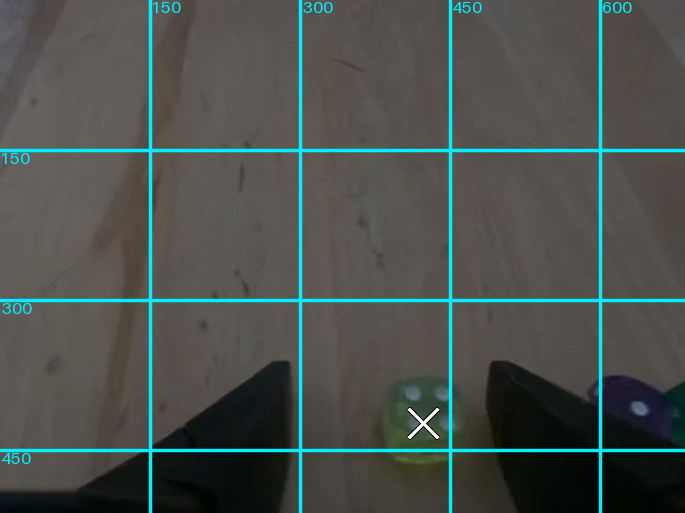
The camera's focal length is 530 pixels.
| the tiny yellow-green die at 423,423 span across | 0.015 meters |
